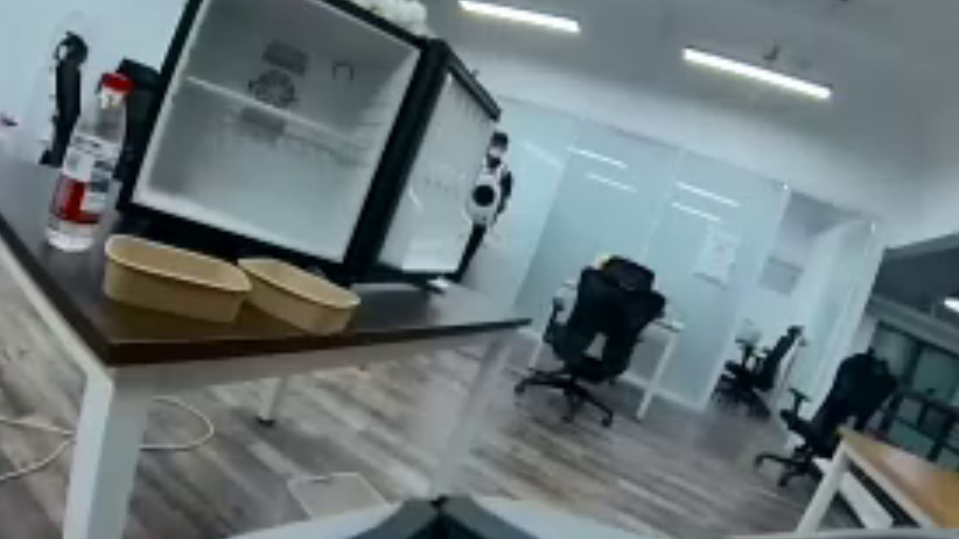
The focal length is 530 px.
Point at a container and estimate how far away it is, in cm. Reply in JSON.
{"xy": [148, 278], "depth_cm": 53.0}
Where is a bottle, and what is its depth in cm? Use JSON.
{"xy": [85, 183], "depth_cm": 59.1}
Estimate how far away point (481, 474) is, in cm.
213.3
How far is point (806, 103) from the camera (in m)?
4.61
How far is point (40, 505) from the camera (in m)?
1.01
